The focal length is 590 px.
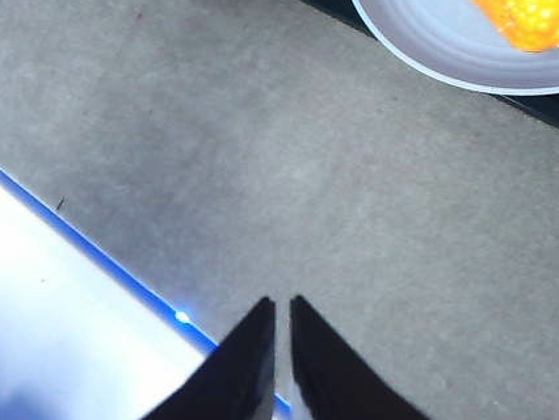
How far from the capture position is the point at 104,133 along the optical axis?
39.4cm

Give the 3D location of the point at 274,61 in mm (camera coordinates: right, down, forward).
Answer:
(-3, -90, 353)

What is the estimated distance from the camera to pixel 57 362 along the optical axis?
15.17 inches

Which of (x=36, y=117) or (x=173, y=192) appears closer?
(x=173, y=192)

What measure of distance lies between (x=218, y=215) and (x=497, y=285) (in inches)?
6.31

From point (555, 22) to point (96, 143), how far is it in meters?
0.284

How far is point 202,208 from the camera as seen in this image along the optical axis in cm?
36.1

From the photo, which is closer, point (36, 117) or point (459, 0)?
point (459, 0)

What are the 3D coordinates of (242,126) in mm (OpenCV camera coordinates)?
(-23, -51, 357)

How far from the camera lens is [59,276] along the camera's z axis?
39.3 cm

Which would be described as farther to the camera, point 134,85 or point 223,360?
point 134,85

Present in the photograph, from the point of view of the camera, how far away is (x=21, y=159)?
0.418 meters

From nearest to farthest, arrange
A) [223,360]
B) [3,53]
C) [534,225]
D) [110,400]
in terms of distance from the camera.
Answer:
1. [223,360]
2. [534,225]
3. [110,400]
4. [3,53]

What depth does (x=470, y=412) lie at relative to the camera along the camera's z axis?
29.6cm

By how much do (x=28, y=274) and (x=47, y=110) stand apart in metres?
0.114

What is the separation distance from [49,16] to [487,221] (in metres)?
0.332

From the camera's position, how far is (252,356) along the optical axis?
9.5 cm

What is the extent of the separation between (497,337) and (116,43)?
0.299 metres

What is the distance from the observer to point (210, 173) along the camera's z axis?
1.187ft

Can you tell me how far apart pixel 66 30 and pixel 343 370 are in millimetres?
394

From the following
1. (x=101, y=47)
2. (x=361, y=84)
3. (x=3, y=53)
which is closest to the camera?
(x=361, y=84)

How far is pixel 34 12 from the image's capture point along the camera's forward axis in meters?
0.428

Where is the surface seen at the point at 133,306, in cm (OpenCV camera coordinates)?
(-9.0, 5.9, 37.0)
